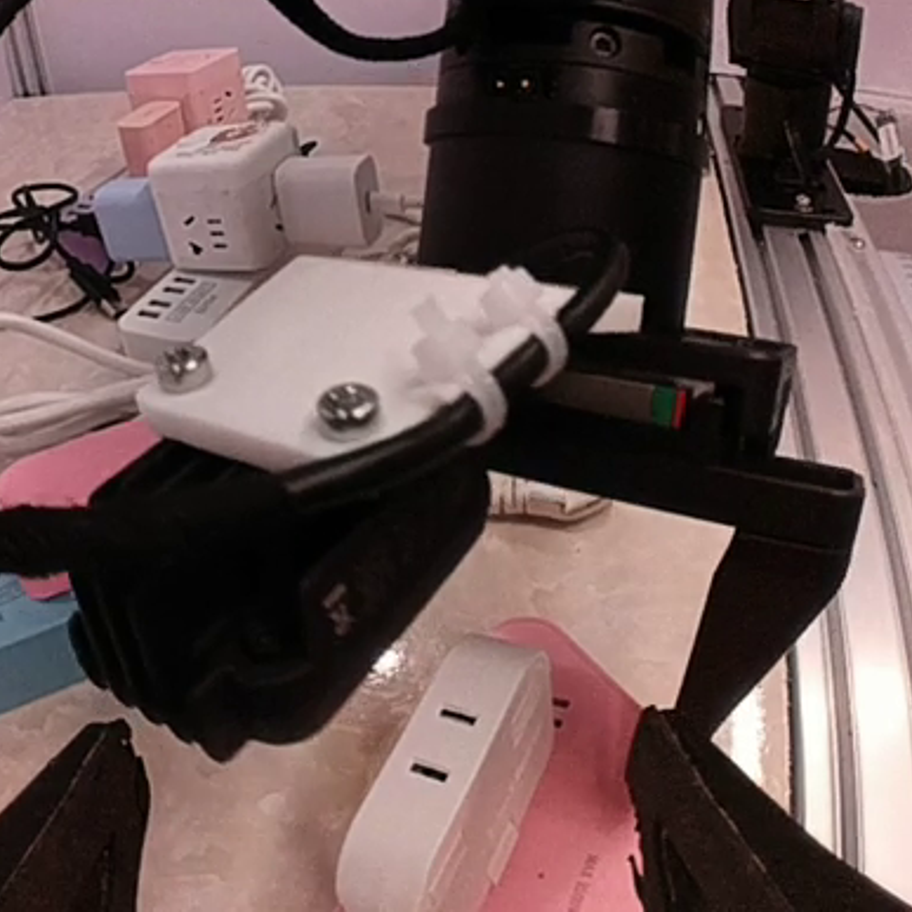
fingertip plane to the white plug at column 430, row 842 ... 1 cm
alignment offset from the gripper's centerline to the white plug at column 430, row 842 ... right 1 cm; down 4 cm
